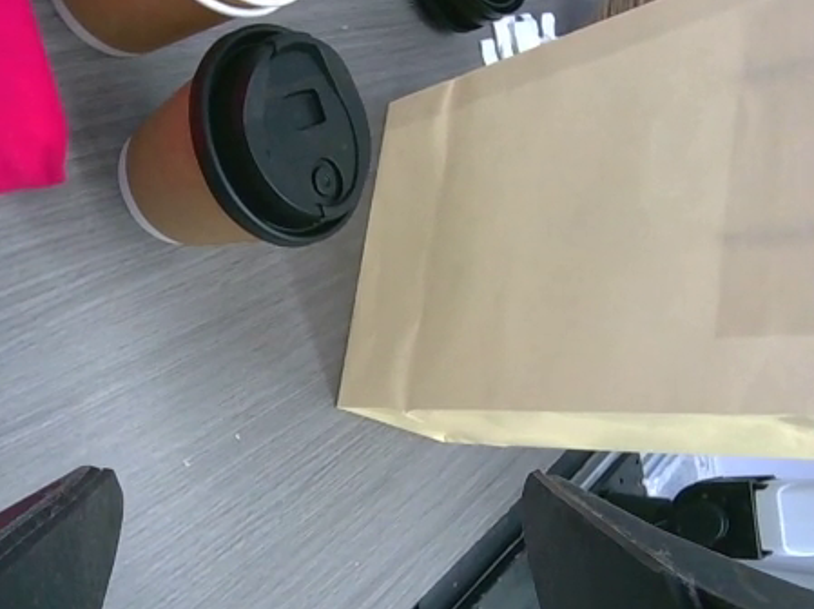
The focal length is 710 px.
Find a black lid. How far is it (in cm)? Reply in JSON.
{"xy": [280, 111], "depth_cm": 27.7}
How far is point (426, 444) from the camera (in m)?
0.503
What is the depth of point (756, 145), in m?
0.291
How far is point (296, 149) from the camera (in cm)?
28.1
